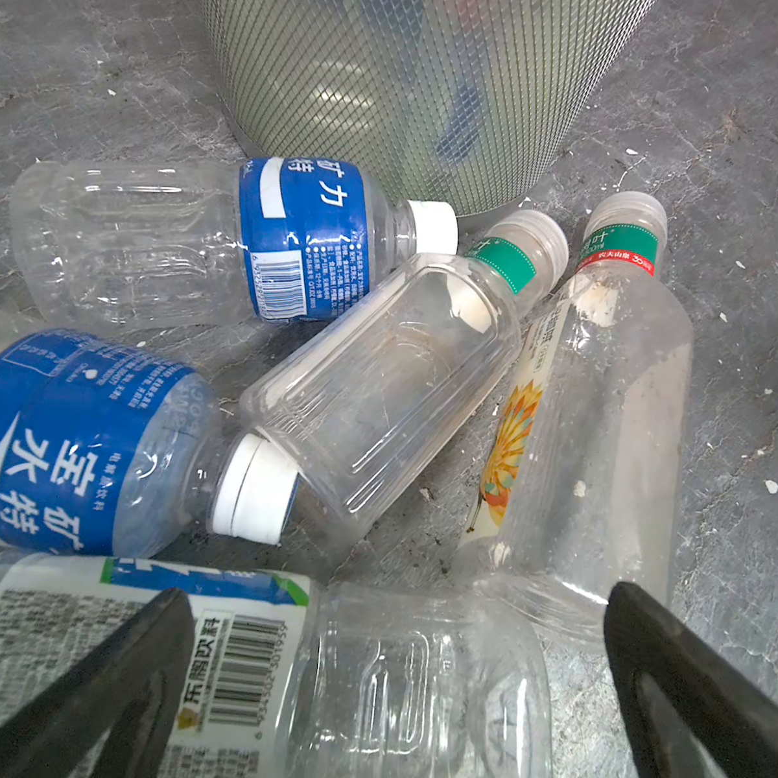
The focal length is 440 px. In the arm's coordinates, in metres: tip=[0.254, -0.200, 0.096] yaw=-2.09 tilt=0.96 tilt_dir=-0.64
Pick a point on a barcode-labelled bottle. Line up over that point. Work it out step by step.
Barcode-labelled bottle: pixel (251, 674)
Spot straight below the gripper: (380, 618)
Offset right in the picture ≈ -0.032 m
Offset up in the picture ≈ -0.011 m
Picture right, in the arm's axes = (cos(yaw), sin(yaw)) = (cos(-2.09), sin(-2.09)) = (-0.496, -0.868)
Picture up, in the arm's axes = (-sin(yaw), cos(yaw)) = (0.868, -0.496)
Move = offset right · picture right + offset up · picture up = -0.032 · (-0.496, -0.868) + (-0.011) · (0.868, -0.496) = (0.006, 0.033) m
Target = tip + move = (0.254, -0.200) + (0.006, 0.033) = (0.260, -0.167) m
Distance to move = √(0.006² + 0.033²) = 0.034 m
Already lined up (within 0.02 m)? 0.034 ≥ 0.02, so no
